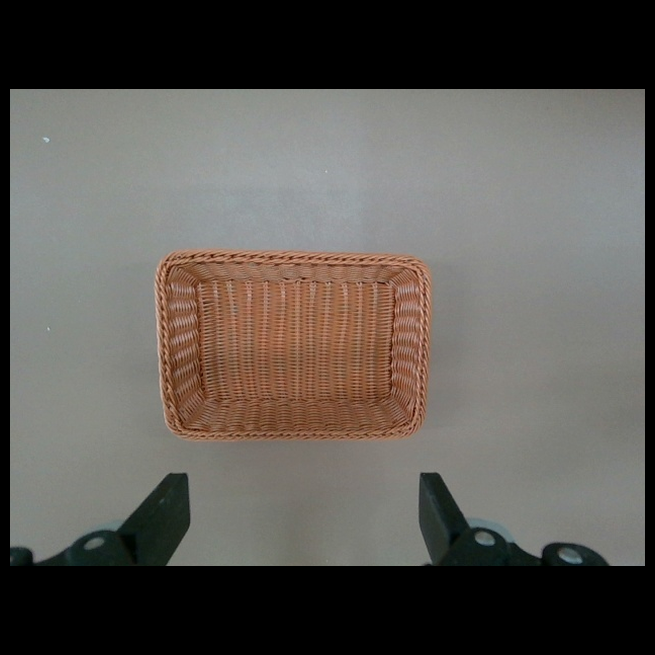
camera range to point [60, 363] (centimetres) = 54.1
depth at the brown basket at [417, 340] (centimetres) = 51.5
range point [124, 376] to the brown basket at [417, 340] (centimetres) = 40.9
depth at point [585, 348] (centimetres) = 59.0
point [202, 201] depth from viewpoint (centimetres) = 52.3
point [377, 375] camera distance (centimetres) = 57.3
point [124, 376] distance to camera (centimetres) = 55.0
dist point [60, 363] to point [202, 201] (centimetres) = 30.0
